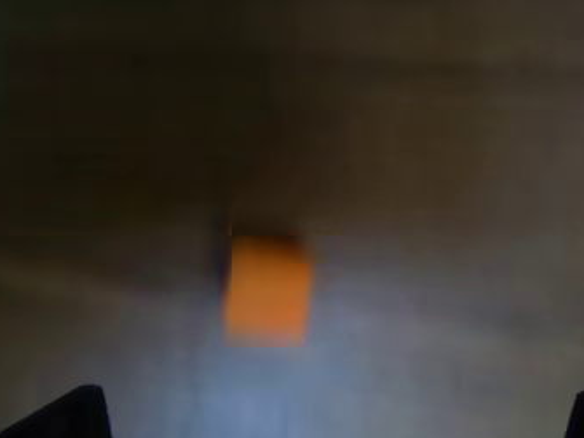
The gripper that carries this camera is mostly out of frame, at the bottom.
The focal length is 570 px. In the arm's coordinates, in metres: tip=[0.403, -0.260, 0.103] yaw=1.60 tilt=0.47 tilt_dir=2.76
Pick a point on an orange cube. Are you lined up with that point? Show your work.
Orange cube: pixel (265, 288)
Where the gripper would land: (295, 318)
Error right in the picture ~ -0.010 m
Error up in the picture ~ 0.009 m
Picture right, in the arm's axes = (cos(yaw), sin(yaw)) = (cos(1.60), sin(1.60)) = (-0.029, 1.000)
Picture up, in the arm's axes = (-sin(yaw), cos(yaw)) = (-1.000, -0.029)
Move = error right * picture right + error up * picture up = -0.010 * (-0.029, 1.000) + 0.009 * (-1.000, -0.029) = (-0.009, -0.010) m
Goal = tip + move = (0.403, -0.260) + (-0.009, -0.010) = (0.394, -0.270) m
Length of the move = sqrt((-0.009)**2 + (-0.010)**2) = 0.013 m
Lined up (within 0.02 m)? 0.013 < 0.02, so yes
